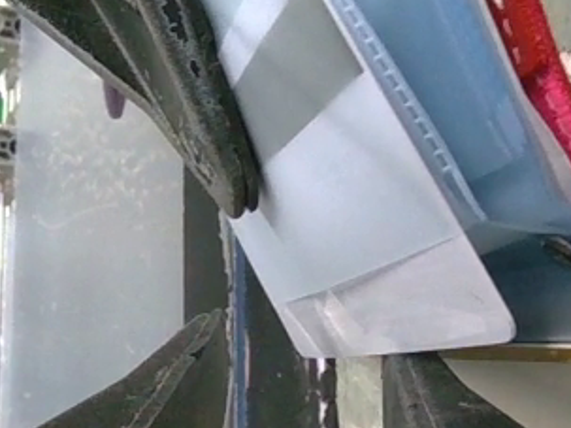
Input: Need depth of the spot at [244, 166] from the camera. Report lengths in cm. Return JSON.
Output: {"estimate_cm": 13}
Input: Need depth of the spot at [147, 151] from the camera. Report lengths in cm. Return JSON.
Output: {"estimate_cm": 47}
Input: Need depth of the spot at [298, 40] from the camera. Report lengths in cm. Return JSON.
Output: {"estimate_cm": 11}
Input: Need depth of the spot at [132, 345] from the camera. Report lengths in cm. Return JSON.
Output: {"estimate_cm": 47}
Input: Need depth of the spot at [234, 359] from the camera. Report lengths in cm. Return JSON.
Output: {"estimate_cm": 35}
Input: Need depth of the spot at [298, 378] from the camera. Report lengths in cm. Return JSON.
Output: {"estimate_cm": 32}
